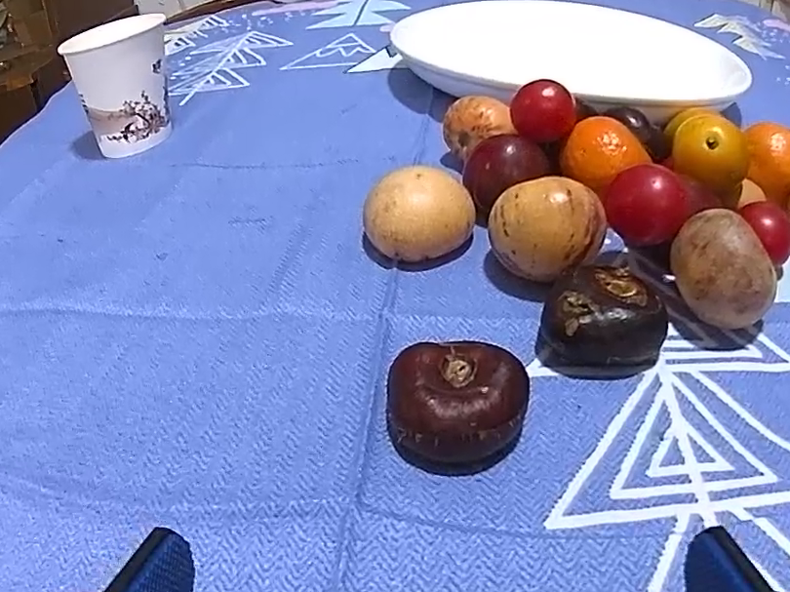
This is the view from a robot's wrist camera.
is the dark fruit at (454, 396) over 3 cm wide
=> yes
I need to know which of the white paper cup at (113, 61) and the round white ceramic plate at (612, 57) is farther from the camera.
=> the round white ceramic plate
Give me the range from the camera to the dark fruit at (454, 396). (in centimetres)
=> 16.8 cm
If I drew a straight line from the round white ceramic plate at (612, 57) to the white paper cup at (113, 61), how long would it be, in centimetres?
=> 37.1 cm
